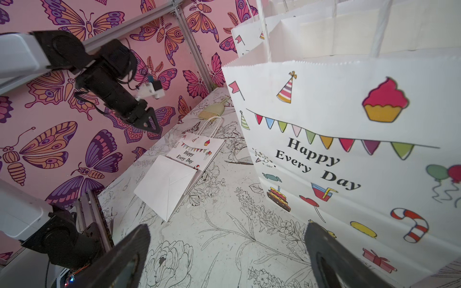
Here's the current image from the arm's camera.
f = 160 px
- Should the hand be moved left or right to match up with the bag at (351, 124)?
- Right
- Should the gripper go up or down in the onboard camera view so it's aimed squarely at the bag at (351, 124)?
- Up
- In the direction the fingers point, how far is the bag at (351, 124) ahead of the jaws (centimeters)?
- Approx. 5 cm
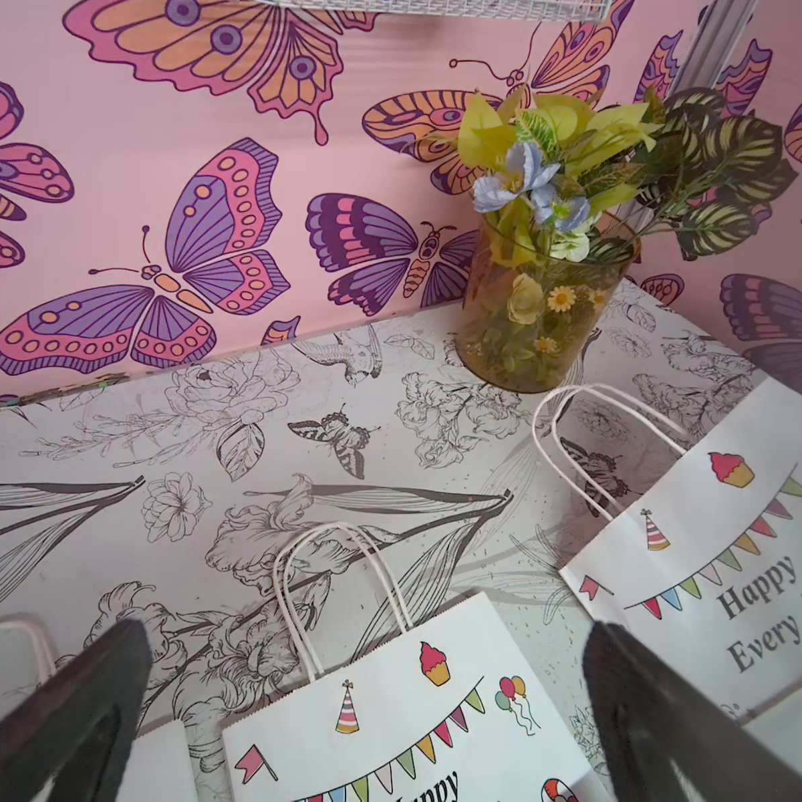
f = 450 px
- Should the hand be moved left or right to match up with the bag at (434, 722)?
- Right
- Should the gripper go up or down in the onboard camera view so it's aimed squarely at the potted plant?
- Up
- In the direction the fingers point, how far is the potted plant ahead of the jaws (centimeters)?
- Approx. 37 cm
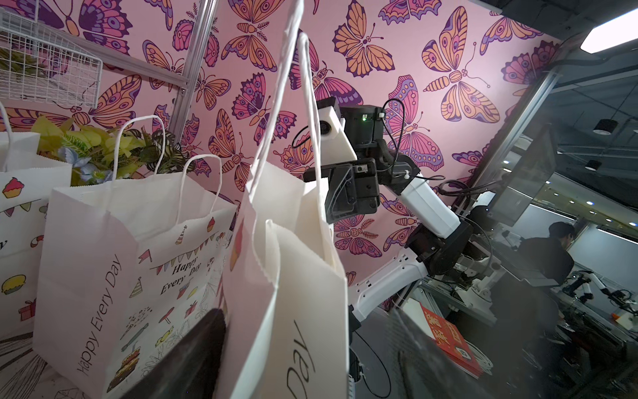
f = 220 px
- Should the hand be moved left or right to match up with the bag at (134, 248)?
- Left
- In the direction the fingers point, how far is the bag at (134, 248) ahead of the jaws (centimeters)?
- Approx. 15 cm
